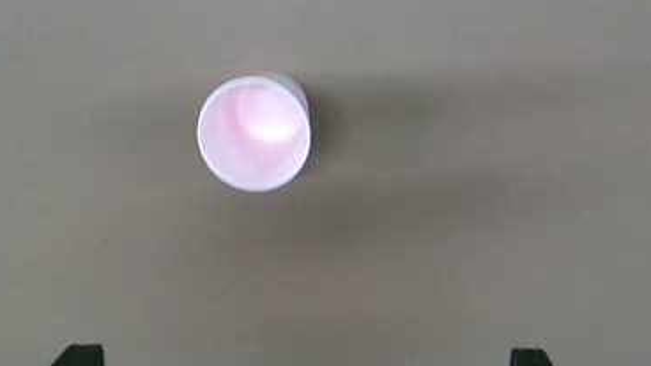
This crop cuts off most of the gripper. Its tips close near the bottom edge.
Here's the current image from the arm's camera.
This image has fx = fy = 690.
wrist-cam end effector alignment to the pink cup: 6.9 centimeters left, 0.9 centimeters up
